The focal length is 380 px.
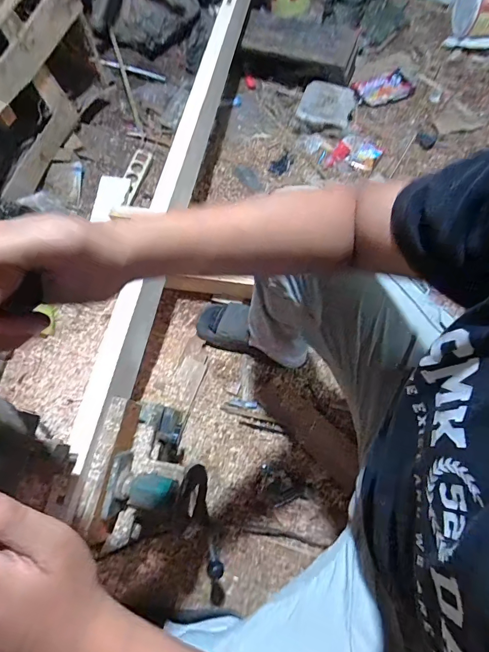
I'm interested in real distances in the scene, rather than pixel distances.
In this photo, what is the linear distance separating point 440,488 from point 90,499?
1.827 feet

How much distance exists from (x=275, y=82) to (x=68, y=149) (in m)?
0.765

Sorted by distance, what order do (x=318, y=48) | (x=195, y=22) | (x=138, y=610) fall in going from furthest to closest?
(x=195, y=22)
(x=318, y=48)
(x=138, y=610)

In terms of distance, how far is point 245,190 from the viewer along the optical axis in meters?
1.132

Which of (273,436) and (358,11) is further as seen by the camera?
(358,11)

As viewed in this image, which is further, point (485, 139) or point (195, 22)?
point (195, 22)

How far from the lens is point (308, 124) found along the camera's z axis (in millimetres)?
1243

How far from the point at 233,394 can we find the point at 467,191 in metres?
0.762

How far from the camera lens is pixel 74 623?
0.255m

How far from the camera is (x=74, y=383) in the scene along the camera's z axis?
31.89 inches

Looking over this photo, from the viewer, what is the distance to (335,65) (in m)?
1.233

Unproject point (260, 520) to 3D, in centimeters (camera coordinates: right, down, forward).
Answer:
(3.6, 42.0, 84.6)

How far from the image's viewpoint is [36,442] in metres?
0.502

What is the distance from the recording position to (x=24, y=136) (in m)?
1.138

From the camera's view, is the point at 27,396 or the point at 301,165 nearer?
the point at 27,396

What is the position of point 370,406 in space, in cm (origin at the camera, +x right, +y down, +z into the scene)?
(17.5, 11.0, 52.6)

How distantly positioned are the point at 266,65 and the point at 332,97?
0.285m

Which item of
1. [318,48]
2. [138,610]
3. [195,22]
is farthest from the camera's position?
[195,22]

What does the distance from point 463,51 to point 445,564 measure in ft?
5.897

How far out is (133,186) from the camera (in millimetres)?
1170

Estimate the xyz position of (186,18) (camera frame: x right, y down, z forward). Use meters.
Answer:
(-0.221, -1.180, 1.397)

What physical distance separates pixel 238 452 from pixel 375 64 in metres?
1.455

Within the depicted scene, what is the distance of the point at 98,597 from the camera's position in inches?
10.61
